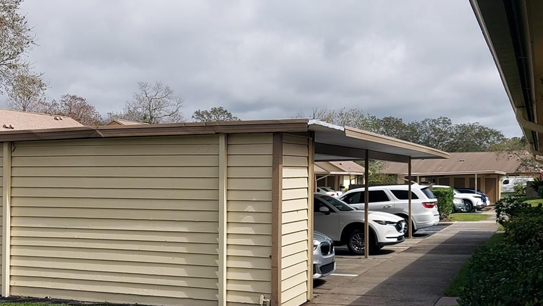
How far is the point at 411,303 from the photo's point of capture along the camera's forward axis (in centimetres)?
928

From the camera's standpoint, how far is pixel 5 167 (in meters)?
9.91

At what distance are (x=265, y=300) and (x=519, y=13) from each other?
17.3 ft

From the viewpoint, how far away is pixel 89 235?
9.45 meters

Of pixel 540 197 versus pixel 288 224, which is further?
pixel 540 197

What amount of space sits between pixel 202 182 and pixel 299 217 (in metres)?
1.48

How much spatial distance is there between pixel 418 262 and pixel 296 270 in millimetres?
5957

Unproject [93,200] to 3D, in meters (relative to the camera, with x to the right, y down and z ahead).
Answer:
(-2.65, 0.71, 9.44)

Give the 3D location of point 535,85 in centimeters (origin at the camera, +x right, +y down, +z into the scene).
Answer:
(292, -74, 717)

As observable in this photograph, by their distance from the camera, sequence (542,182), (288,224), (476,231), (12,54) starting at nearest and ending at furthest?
(288,224)
(12,54)
(476,231)
(542,182)

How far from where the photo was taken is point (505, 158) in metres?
49.1

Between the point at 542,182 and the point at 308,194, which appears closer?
the point at 308,194

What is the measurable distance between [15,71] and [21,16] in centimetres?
167

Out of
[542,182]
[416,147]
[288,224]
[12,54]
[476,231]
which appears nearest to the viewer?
[288,224]

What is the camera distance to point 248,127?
840cm

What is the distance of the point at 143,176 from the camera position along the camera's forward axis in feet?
29.9

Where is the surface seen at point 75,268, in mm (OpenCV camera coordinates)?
(-2949, 1740, 9520)

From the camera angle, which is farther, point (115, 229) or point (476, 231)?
point (476, 231)

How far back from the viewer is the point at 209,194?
8.73m

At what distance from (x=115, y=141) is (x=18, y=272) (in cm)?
270

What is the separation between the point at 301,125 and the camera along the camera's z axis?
321 inches

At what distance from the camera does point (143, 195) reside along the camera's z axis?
9.10 m

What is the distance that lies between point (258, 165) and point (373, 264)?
20.4 feet
